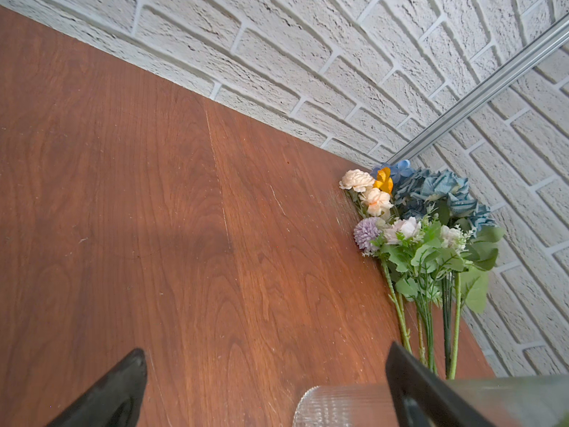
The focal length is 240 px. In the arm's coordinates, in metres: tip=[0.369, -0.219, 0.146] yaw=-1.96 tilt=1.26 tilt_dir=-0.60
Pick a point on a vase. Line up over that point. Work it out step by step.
Vase: pixel (340, 405)
Spot straight below the gripper: (167, 399)
Error right in the picture: about 0.159 m
Error up in the picture: about 0.003 m
Picture right, in the arm's axes = (cos(yaw), sin(yaw)) = (cos(-1.96), sin(-1.96)) = (-0.379, -0.925)
Picture up, in the arm's axes = (-sin(yaw), cos(yaw)) = (0.925, -0.379)
Move = error right * picture right + error up * picture up = 0.159 * (-0.379, -0.925) + 0.003 * (0.925, -0.379) = (-0.057, -0.148) m
New position = tip + move = (0.369, -0.219) + (-0.057, -0.148) = (0.312, -0.367) m
Distance to move = sqrt((-0.057)^2 + (-0.148)^2) = 0.159 m
Lined up before moving (within 0.02 m)? 0.159 >= 0.02, so no
